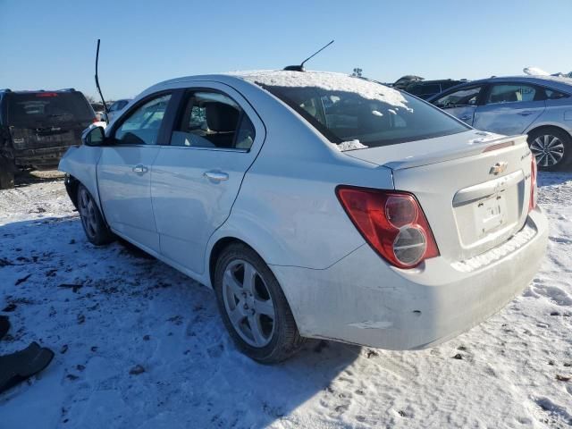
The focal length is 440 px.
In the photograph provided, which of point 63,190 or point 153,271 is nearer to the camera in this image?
point 153,271

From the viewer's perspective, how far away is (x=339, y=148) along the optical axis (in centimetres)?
218

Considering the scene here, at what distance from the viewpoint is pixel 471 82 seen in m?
7.94

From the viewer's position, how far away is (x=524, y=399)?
2203 mm

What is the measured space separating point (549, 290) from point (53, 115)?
8.87 metres

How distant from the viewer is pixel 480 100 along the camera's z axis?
7.83 metres

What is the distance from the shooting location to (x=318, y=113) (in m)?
2.50

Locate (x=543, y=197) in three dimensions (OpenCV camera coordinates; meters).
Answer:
(3.39, -0.22, 5.80)

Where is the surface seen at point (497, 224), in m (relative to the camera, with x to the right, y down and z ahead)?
(1.10, 0.05, 2.29)

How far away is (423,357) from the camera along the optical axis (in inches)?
102

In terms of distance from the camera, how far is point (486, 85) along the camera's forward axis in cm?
776

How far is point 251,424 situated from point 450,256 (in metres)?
1.23

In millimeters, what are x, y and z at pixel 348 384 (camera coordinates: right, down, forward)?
(337, 925, 2396)

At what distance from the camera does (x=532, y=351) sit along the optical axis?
2.59 meters

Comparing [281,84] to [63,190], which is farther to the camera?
[63,190]

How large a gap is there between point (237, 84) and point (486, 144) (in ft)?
4.88

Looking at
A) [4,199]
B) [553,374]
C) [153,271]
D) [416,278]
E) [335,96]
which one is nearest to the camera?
[416,278]

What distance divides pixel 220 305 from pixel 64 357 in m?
0.99

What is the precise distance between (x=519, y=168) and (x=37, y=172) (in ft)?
35.8

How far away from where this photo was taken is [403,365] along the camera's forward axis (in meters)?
2.53

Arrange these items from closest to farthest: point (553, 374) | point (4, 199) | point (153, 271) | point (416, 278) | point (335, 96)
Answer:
point (416, 278) → point (553, 374) → point (335, 96) → point (153, 271) → point (4, 199)

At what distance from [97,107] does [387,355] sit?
2083cm
